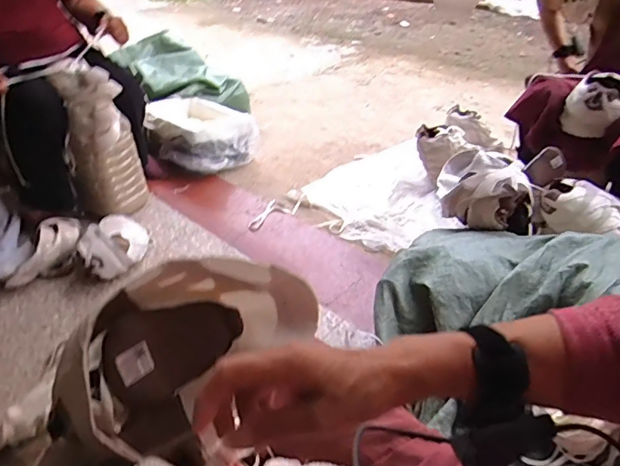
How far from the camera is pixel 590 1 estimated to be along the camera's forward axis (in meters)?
1.376

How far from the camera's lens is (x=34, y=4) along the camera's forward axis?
137.6cm

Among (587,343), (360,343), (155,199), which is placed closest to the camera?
(587,343)

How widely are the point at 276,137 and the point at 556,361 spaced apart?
1.849m

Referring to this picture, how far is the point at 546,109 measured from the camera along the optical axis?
1318 mm

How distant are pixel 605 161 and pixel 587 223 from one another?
180 millimetres

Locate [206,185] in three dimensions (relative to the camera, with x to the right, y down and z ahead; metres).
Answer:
(-0.358, -0.163, 1.599)

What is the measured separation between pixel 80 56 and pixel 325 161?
3.085 feet

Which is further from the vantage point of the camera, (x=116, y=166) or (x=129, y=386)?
(x=116, y=166)

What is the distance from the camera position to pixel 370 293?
1145 mm

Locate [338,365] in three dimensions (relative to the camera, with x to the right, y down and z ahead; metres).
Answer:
(0.019, 0.087, 0.306)

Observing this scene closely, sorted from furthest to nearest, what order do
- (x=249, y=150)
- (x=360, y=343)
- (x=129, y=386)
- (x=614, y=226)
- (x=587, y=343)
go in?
(x=249, y=150), (x=614, y=226), (x=360, y=343), (x=129, y=386), (x=587, y=343)

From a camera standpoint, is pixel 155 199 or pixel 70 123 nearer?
pixel 70 123

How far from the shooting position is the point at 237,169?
172.5 centimetres

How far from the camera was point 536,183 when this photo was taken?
1.233 meters

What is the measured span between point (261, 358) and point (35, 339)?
1.025m

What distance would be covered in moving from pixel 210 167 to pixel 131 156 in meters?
0.295

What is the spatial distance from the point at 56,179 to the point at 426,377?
1.381 meters

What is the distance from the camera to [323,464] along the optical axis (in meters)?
0.417

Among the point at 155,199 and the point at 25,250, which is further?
the point at 155,199

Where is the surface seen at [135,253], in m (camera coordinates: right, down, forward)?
(-0.490, 0.058, 1.304)

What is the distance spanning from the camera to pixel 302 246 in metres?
1.334

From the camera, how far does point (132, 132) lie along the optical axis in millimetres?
1427
